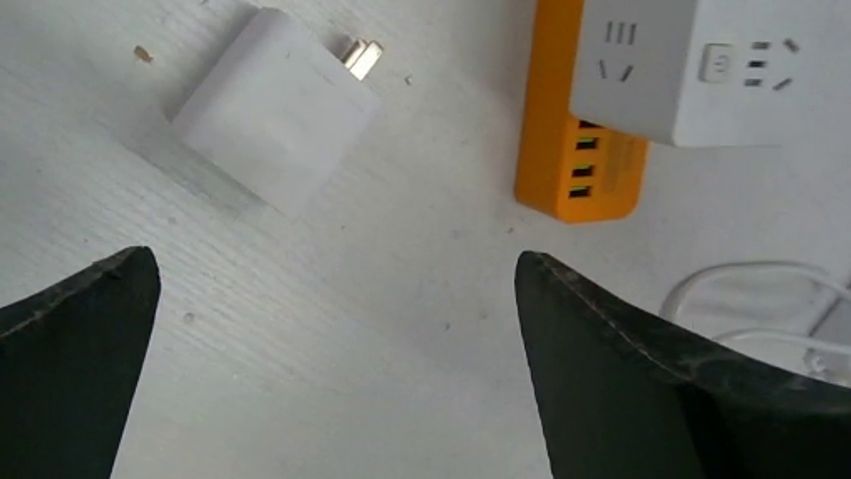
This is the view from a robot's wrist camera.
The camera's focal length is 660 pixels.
<question>Spin the picture a full turn in its own plane. Which side of the plug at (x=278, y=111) is the orange power strip on then, right or left?</question>
<answer>right</answer>
<question>If the robot exchanged the positions of the orange power strip and the plug, would the plug appear on the left or right of the orange power strip?</question>
<answer>right</answer>
